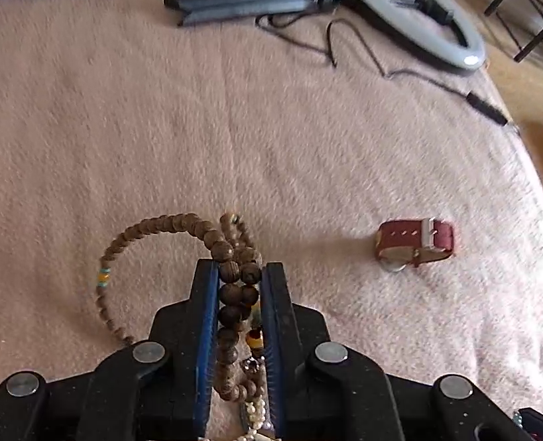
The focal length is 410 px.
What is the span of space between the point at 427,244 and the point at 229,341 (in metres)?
0.170

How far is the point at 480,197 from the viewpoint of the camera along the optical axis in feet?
1.211

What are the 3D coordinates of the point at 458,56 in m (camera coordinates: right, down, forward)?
(0.233, -0.191, 0.433)

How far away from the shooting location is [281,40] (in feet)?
1.151

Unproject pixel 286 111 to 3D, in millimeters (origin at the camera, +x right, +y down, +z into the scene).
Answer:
(12, -85, 313)

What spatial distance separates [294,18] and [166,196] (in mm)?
245

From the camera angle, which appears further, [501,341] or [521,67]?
[521,67]

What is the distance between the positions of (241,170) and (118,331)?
0.133 meters

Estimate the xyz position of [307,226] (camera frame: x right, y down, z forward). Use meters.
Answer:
(0.025, 0.004, 0.275)

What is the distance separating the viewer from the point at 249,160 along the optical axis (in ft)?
0.917

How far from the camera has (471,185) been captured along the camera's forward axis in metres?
0.373

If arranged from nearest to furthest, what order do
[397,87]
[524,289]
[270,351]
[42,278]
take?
1. [270,351]
2. [42,278]
3. [524,289]
4. [397,87]

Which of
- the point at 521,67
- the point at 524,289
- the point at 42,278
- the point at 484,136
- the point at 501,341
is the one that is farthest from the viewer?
the point at 521,67

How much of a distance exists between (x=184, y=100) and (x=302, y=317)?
22.1cm

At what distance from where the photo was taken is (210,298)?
0.102 m

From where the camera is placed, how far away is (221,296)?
4.63 inches

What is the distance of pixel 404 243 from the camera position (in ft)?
0.823

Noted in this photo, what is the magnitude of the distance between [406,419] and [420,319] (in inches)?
8.97

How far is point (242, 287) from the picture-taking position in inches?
4.78

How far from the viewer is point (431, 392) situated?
74mm

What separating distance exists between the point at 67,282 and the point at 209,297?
13.3cm

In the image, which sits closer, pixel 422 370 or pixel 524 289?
pixel 422 370

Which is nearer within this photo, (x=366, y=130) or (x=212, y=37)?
(x=212, y=37)
